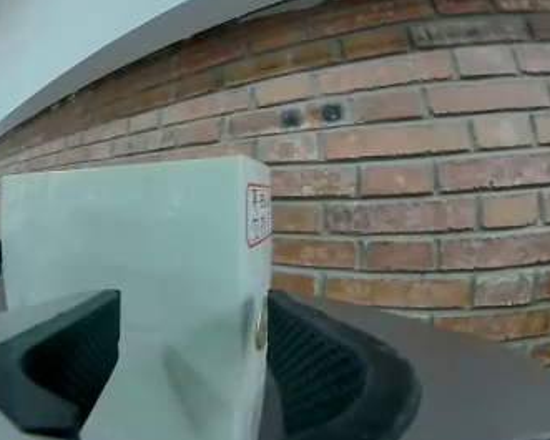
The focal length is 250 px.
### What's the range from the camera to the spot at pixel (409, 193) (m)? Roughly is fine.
I'd estimate 0.40 m.

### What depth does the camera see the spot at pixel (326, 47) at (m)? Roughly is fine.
It's about 0.41 m away.

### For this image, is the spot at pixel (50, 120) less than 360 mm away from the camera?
No

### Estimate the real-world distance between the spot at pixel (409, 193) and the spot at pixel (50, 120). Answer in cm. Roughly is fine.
About 120 cm apart.

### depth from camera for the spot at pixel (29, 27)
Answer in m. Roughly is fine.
The spot at pixel (29, 27) sits about 0.57 m away.

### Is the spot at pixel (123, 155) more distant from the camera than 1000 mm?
No

